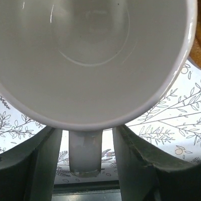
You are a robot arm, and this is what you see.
Operator: For alignment with the cream-white cup at (80, 41), what lateral step should the arm take (m)?
Robot: left: 0.003
Operator: Would the cream-white cup at (80, 41) remain out ahead of the end effector after it moves 0.048 meters forward?
Robot: no
